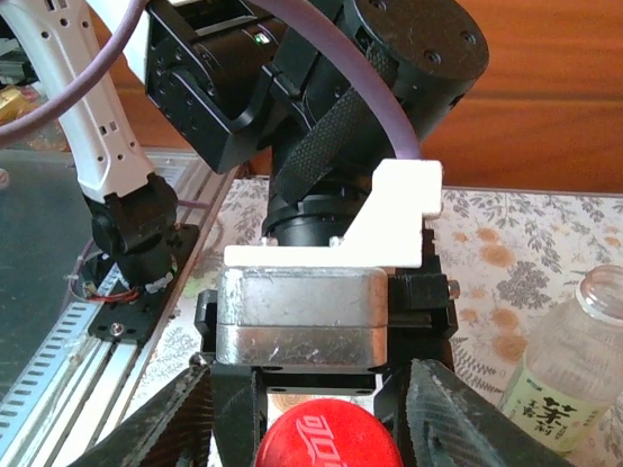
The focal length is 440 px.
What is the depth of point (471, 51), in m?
0.154
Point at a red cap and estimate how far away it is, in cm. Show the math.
Pixel: (327, 452)
Opposite edges: (259, 451), (398, 451)
Size in the image = 398 - 259 = 139 px
Actual size ≈ 2.7 cm
Distance = focal length · actual size / size in the image = 440 · 2.7 / 139 = 8.5 cm
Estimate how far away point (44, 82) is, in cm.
36.2
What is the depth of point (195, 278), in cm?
56.2
